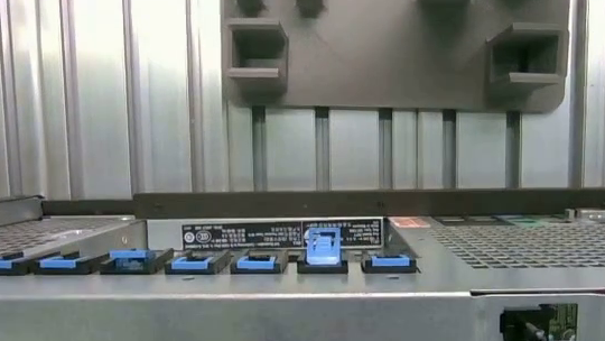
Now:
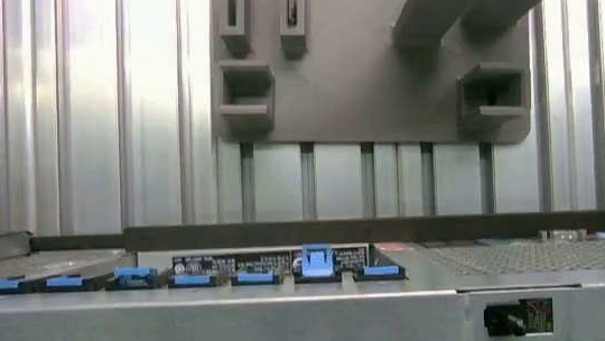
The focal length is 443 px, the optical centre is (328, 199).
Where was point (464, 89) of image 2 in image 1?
[493, 52]
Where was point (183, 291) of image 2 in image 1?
[180, 277]
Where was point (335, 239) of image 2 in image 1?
[348, 211]
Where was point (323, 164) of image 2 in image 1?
[338, 130]
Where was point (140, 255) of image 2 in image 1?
[150, 222]
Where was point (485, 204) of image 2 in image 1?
[510, 175]
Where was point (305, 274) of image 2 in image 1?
[310, 261]
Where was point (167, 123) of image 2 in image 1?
[176, 84]
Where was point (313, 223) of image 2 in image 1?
[325, 194]
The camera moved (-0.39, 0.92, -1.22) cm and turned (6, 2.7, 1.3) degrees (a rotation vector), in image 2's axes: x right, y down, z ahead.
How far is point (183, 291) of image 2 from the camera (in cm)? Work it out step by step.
Same point in image 1: (180, 277)
Lens distortion: small
With the camera's turn undone = (180, 277) rotated by (-6, -2.7, -1.3) degrees = (155, 331)
Disparity in y = 331 - 291 = 40 px
Pixels from centre = 331 - 199 = 132 px
Depth = (focal length × move down - pixels from centre × move ahead) / disparity = (443 × 0.92 - 132 × (-1.22)) / 40 = (407.56 - (-161.04)) / 40 = 568.6 / 40 = 14.2 cm
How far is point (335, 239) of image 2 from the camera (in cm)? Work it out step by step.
Same point in image 1: (348, 211)
Lens distortion: small
With the camera's turn undone = (348, 211) rotated by (-6, -2.7, -1.3) degrees = (328, 257)
Disparity in y = 257 - 239 = 18 px
Pixels from centre = 257 - 199 = 58 px
Depth = (focal length × move down - pixels from centre × move ahead) / disparity = (443 × 0.92 - 58 × (-1.22)) / 18 = (407.56 - (-70.76)) / 18 = 478.32 / 18 = 26.6 cm
